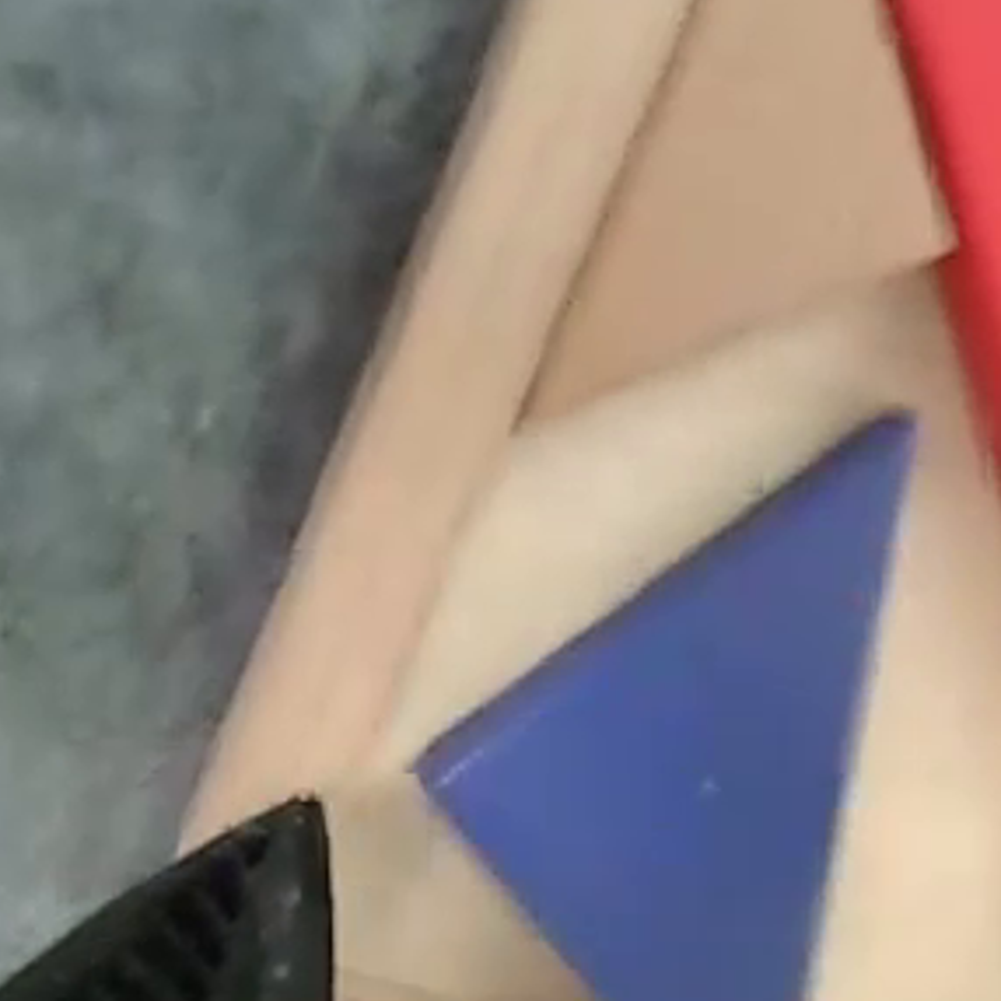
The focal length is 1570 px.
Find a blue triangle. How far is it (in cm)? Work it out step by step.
Position in the image: (649, 789)
Edges: (449, 733), (837, 807)
Span in the image = sqrt((837 - 449)^2 + (807 - 733)^2) = 395 px
Actual span ≈ 3.2 cm
Distance = focal length * actual span / span in the image = 1570 * 3.2 / 395 = 12.7 cm
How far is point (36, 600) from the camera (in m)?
0.12
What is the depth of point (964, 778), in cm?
14.1
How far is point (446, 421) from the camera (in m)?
0.12
